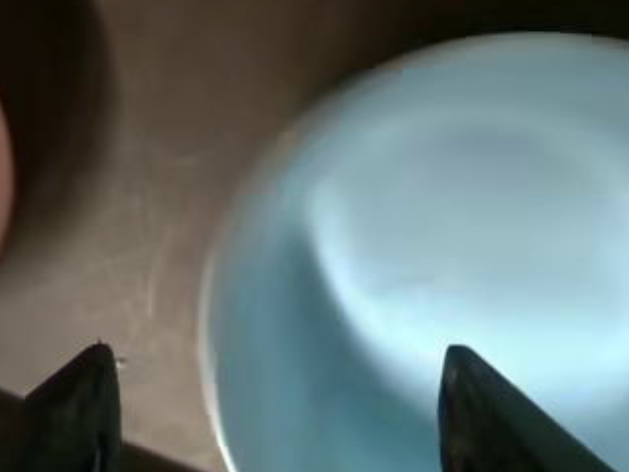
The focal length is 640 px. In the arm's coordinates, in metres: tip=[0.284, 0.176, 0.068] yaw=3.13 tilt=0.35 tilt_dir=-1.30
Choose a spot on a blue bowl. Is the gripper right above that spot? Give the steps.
Blue bowl: at (545, 201)
Where the gripper would land: (299, 281)
Gap right in the image ≈ 0.062 m
Gap up in the image ≈ 0.020 m
Image right, in the arm's axes = (cos(yaw), sin(yaw)) = (cos(3.13), sin(3.13)) = (-1.000, 0.012)
Image up, in the arm's axes = (-sin(yaw), cos(yaw)) = (-0.012, -1.000)
Move = gap right · image right + gap up · image up = 0.062 · (-1.000, 0.012) + 0.020 · (-0.012, -1.000) = (-0.062, -0.019) m
New position = tip + move = (0.284, 0.176) + (-0.062, -0.019) = (0.222, 0.157) m
Distance to move = √((-0.062)² + (-0.019)²) = 0.065 m
Lined up (within 0.02 m)? 0.065 ≥ 0.02, so no
